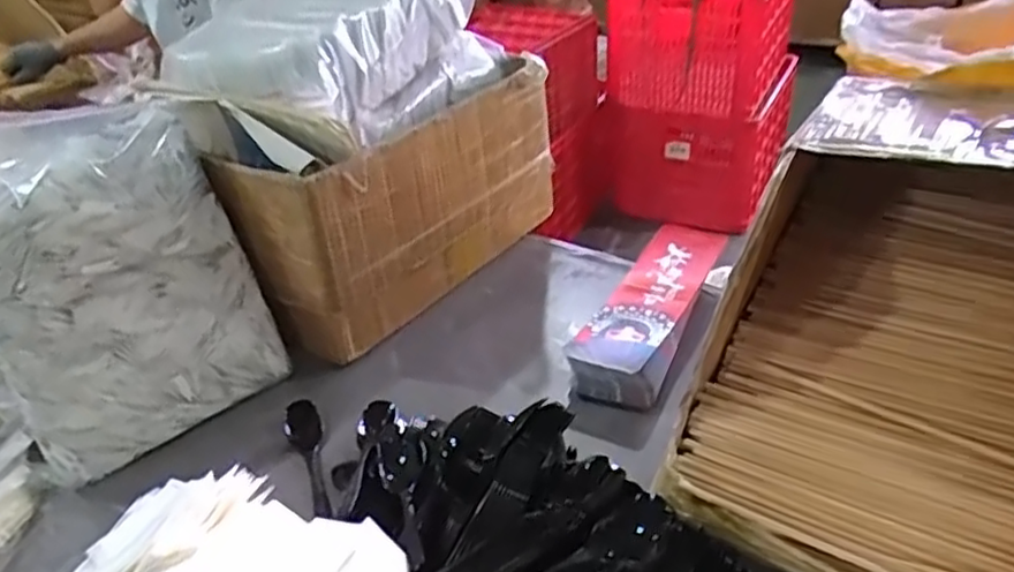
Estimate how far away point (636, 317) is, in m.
0.803
